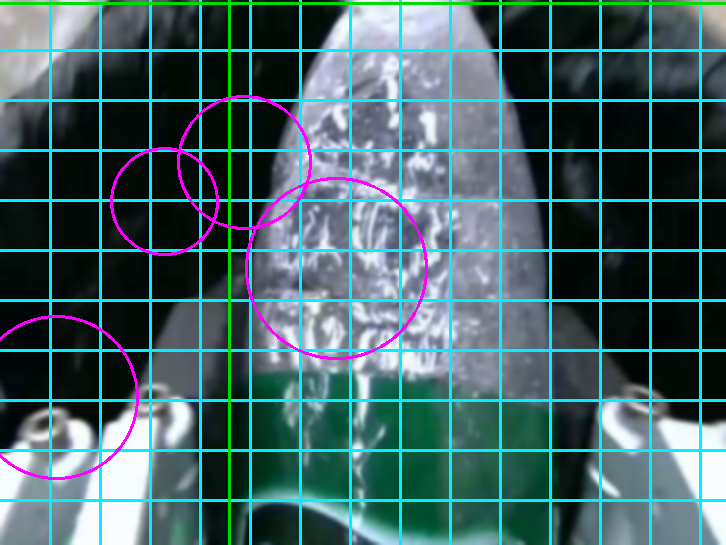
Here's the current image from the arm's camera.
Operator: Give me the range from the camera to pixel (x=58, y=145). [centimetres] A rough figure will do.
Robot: 16 centimetres
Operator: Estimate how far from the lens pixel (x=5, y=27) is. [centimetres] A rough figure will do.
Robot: 51 centimetres
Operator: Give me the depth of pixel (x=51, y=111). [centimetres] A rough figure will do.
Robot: 15 centimetres
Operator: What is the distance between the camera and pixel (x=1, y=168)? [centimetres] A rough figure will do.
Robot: 15 centimetres
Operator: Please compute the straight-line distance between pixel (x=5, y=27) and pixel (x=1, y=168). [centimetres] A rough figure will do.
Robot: 49 centimetres
